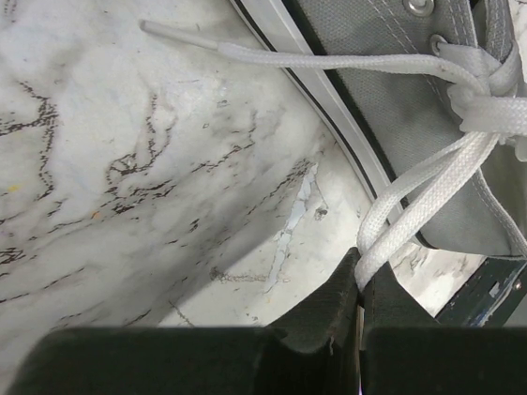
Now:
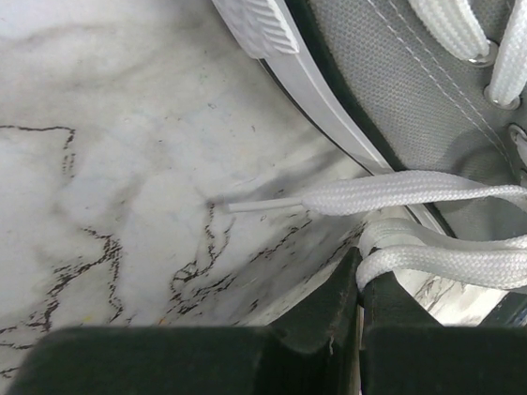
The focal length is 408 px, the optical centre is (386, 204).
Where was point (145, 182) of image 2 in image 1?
[88, 51]
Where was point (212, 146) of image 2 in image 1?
[157, 34]
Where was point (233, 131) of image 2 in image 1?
[178, 24]
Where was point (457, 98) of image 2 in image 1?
[380, 2]
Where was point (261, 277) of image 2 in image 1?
[202, 193]
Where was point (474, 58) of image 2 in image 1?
out of view
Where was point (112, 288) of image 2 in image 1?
[44, 160]
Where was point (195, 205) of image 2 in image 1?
[137, 91]
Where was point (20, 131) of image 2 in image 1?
out of view
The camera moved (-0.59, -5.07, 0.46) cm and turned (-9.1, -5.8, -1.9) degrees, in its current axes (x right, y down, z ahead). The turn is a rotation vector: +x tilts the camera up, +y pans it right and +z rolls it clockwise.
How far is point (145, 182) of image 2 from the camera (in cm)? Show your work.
In image 1: (88, 51)
Lens distortion: small
With the camera's turn undone = (88, 51) rotated by (9.1, 5.8, 1.9) degrees = (134, -24)
Disparity in y = -24 - 182 = -206 px
Pixels from centre = -24 - 204 = -228 px
Depth = (focal length · move down - pixels from centre · move ahead) / disparity = (408 · (-5.07) - (-228) · 0.46) / (-206) = (-2068.56 - (-104.88)) / (-206) = -1963.68 / (-206) = 9.5 cm
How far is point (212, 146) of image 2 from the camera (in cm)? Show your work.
In image 1: (157, 34)
Lens distortion: small
With the camera's turn undone = (157, 34) rotated by (9.1, 5.8, 1.9) degrees = (199, -44)
Disparity in y = -44 - 146 = -190 px
Pixels from centre = -44 - 204 = -248 px
Depth = (focal length · move down - pixels from centre · move ahead) / disparity = (408 · (-5.07) - (-248) · 0.46) / (-190) = (-2068.56 - (-114.08)) / (-190) = -1954.48 / (-190) = 10.3 cm
